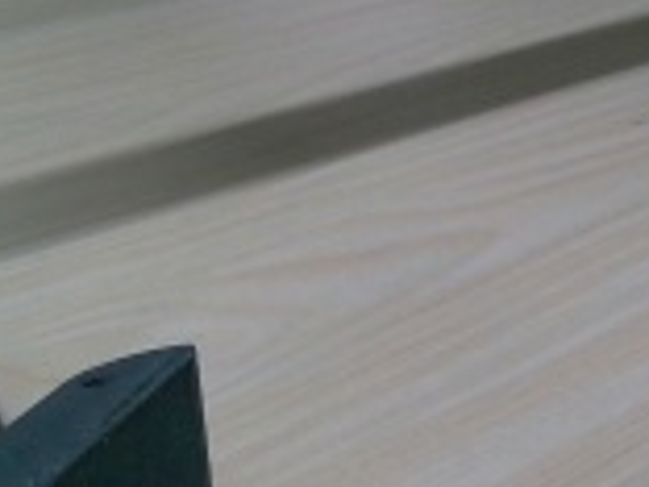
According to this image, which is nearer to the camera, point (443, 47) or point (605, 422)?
point (605, 422)

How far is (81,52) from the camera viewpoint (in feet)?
1.269

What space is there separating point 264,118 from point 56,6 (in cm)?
17.1

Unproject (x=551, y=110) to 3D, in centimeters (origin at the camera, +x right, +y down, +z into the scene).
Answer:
(7.7, -4.5, 30.3)

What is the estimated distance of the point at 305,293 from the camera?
22.3cm

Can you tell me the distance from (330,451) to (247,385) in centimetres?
2.9

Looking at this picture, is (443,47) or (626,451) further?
(443,47)

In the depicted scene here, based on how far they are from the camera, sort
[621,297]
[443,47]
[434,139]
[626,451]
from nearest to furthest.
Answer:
[626,451] < [621,297] < [434,139] < [443,47]

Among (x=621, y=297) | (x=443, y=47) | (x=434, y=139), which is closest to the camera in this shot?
(x=621, y=297)

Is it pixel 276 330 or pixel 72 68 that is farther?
pixel 72 68

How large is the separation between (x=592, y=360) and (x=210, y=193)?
0.422 ft

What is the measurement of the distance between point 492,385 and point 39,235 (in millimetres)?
136

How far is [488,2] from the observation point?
0.411 m

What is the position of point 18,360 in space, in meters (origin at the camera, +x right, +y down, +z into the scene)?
(-0.065, 0.026, 0.214)

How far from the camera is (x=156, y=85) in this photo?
34.9 centimetres

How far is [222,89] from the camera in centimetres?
34.2

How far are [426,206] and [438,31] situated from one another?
148 mm

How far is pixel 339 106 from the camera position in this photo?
32.1 centimetres

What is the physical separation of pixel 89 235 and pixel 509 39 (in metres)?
0.191

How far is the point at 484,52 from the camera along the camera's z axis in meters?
0.357

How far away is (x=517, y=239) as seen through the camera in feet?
0.768

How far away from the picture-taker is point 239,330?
21.4 centimetres

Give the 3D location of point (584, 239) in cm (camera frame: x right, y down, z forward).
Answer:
(6.8, -0.1, 23.0)
